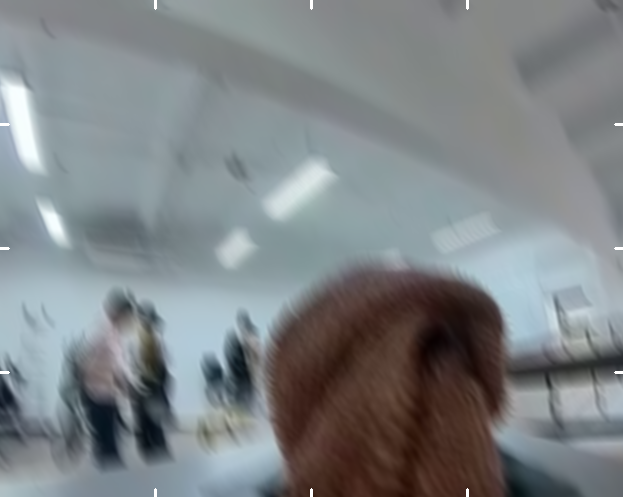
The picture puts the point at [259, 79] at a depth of 1.3 meters.
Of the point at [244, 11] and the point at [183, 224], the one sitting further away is the point at [183, 224].
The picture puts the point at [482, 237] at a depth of 5.9 meters.
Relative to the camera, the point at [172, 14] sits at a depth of 1.0 meters.
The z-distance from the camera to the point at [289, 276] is 7.8 meters.
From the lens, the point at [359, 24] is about 1.5 meters away.
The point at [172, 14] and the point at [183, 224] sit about 5.9 meters from each other.
